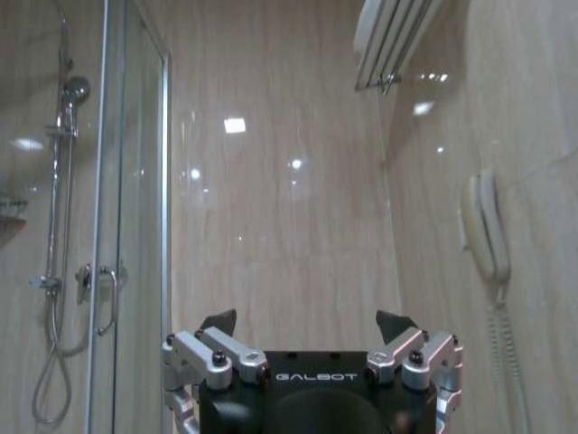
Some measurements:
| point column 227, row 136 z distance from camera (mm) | 1429 |
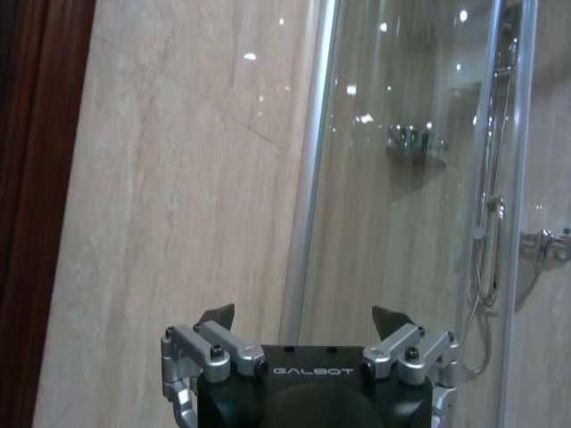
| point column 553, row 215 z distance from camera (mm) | 1066 |
